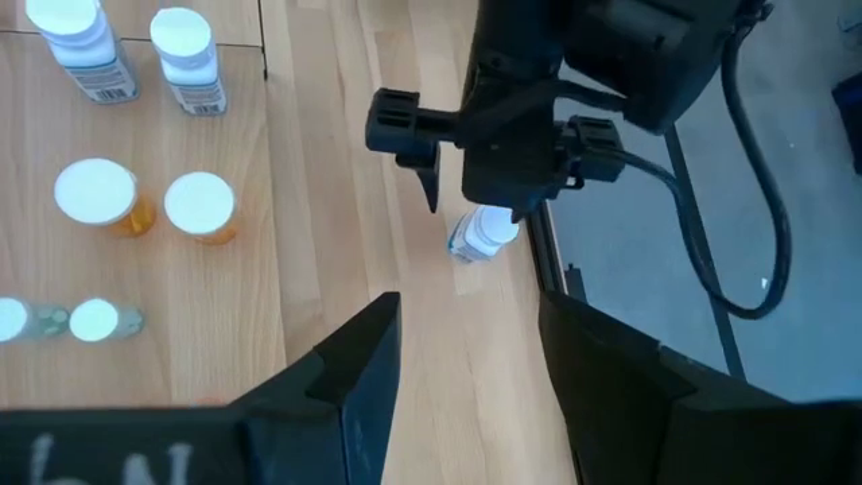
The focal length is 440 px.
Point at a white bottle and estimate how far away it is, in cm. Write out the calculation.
Position in the image: (70, 20)
Opposite edges: (59, 64), (111, 30)
Size in pixels = sqrt((111 - 59)**2 + (64 - 30)**2) = 62 px
Real size ~ 4.3 cm
Distance = focal length * real size / size in pixels = 440 * 4.3 / 62 = 30.5 cm
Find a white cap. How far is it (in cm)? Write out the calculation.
Position in the image: (198, 197)
Opposite edges: (176, 226), (223, 179)
Size in pixels = sqrt((223 - 176)**2 + (226 - 179)**2) = 66 px
Real size ~ 4.5 cm
Distance = focal length * real size / size in pixels = 440 * 4.5 / 66 = 30.0 cm
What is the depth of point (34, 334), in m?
0.313
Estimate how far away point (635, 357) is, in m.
0.070
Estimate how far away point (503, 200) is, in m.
0.271
